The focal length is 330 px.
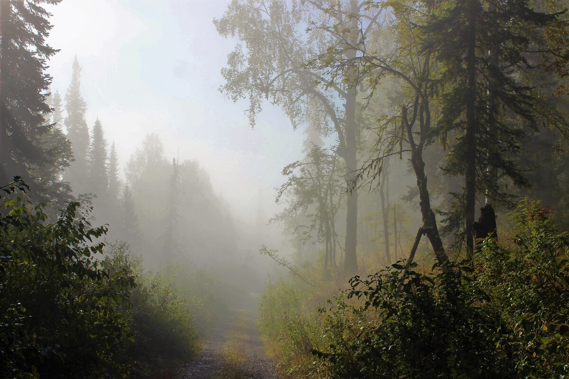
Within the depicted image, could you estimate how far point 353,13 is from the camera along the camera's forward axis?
34.4ft

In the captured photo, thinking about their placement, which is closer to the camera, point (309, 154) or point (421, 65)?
point (421, 65)

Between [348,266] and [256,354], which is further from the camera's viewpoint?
[348,266]

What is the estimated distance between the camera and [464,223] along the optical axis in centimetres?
1109

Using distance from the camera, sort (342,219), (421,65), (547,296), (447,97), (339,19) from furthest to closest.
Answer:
(342,219), (339,19), (421,65), (447,97), (547,296)

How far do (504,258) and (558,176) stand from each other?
19535 millimetres

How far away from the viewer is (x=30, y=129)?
652 inches

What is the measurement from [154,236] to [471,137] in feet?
184

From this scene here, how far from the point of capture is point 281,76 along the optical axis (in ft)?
73.3

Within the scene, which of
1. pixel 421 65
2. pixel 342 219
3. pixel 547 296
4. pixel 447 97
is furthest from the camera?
pixel 342 219

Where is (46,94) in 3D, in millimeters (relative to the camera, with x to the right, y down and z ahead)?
(-12064, -4790, 16750)

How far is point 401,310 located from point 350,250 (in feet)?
57.0

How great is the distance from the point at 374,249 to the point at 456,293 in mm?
34574

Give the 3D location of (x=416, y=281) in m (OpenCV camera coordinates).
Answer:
(1.72, 1.20, 4.33)

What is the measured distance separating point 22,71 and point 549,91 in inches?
1065

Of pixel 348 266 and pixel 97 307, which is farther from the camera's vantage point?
pixel 348 266

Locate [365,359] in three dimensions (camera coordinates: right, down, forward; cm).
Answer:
(114, 240, 468)

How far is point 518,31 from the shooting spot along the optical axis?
363 inches

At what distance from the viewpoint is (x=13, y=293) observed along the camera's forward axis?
4.70 meters

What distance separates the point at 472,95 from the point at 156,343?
12160mm

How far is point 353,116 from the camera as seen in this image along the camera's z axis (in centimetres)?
2216

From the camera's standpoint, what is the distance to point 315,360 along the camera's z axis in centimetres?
837

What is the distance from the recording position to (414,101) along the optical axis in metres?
11.3
